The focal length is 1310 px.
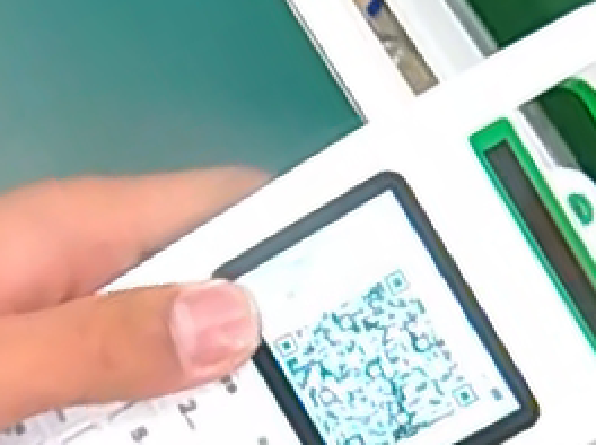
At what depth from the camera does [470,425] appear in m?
0.259

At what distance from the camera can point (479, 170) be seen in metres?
0.260

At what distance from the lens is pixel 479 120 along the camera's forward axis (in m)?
0.264

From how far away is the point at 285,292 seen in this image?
0.262 m

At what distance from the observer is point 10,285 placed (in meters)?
0.259

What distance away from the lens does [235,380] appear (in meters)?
0.263

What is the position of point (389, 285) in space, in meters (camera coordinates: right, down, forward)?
(0.018, 0.012, 0.260)

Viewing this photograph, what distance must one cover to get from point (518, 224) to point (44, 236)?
9.4 cm

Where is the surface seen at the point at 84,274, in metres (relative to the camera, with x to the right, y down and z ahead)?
(-0.043, 0.011, 0.265)

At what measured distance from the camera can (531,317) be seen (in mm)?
261

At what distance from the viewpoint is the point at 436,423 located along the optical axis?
26.1 cm

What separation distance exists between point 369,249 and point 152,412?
55 millimetres

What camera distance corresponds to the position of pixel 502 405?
258mm

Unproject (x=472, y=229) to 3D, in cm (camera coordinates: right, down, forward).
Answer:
(3.4, 0.1, 26.0)

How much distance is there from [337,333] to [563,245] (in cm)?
4.8

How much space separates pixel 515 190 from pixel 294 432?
6.5 centimetres

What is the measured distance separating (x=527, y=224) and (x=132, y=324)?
81 mm

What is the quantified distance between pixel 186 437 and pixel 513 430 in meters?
0.064

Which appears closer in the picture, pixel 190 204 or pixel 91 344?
pixel 91 344
